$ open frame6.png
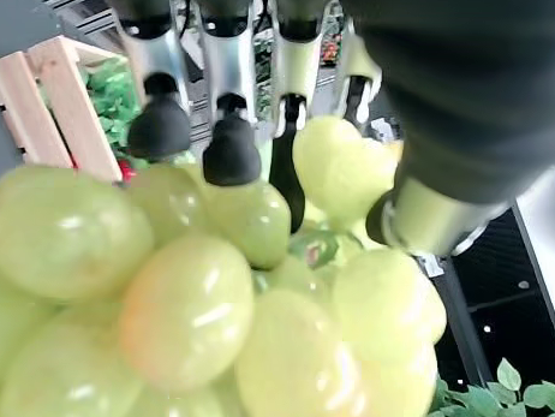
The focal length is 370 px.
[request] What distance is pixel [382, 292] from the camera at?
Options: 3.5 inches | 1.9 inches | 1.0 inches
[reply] 3.5 inches
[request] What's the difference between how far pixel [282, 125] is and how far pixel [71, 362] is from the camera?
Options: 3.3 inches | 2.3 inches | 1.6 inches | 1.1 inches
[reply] 2.3 inches
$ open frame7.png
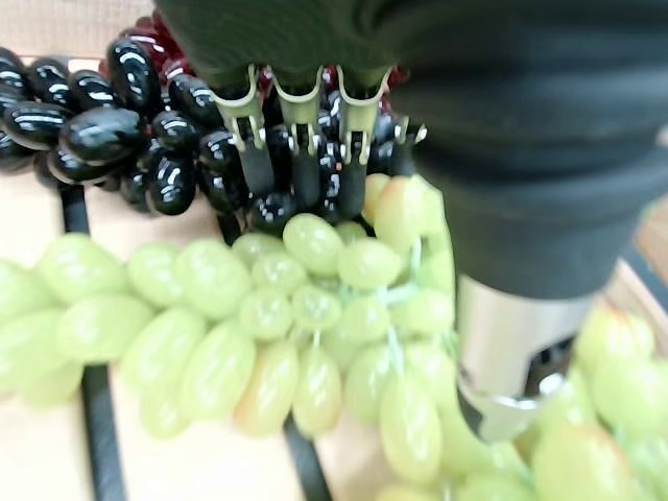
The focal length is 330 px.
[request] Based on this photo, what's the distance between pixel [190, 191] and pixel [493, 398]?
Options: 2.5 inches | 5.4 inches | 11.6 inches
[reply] 5.4 inches
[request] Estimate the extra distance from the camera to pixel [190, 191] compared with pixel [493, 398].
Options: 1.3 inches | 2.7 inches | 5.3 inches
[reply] 2.7 inches
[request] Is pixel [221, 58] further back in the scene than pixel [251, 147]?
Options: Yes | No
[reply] No
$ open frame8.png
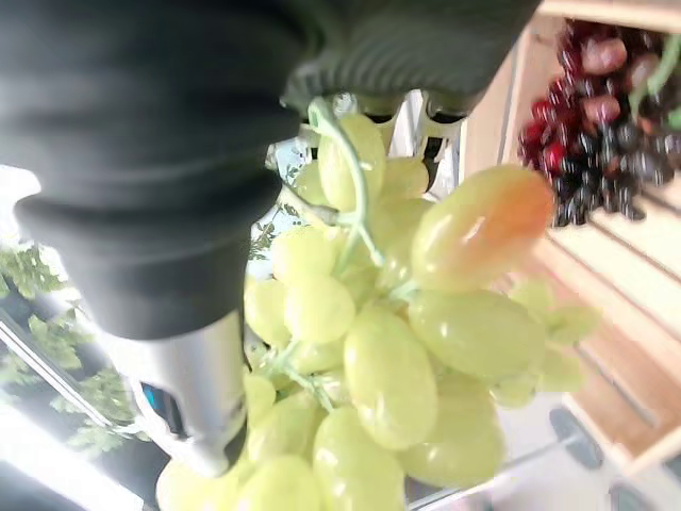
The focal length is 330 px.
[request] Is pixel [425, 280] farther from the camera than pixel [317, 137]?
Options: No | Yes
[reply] No
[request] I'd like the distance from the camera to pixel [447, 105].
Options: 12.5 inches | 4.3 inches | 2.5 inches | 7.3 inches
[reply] 4.3 inches
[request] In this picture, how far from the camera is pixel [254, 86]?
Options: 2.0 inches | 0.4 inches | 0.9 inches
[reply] 2.0 inches
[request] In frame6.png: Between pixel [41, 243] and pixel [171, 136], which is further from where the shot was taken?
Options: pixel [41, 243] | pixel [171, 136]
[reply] pixel [171, 136]
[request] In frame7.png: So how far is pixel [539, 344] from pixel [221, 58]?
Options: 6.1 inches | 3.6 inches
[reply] 3.6 inches
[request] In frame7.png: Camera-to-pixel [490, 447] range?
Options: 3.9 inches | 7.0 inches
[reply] 3.9 inches
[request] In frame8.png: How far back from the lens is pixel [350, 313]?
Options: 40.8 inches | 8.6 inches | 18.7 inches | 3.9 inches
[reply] 3.9 inches
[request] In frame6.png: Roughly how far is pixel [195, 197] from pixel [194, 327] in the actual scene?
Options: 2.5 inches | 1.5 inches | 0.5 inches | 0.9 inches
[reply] 1.5 inches
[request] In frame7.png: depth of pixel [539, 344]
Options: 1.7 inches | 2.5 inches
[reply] 2.5 inches
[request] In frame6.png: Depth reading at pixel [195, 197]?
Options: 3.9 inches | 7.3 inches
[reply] 3.9 inches
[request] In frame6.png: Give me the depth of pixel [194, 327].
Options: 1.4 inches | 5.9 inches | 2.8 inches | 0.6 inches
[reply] 2.8 inches
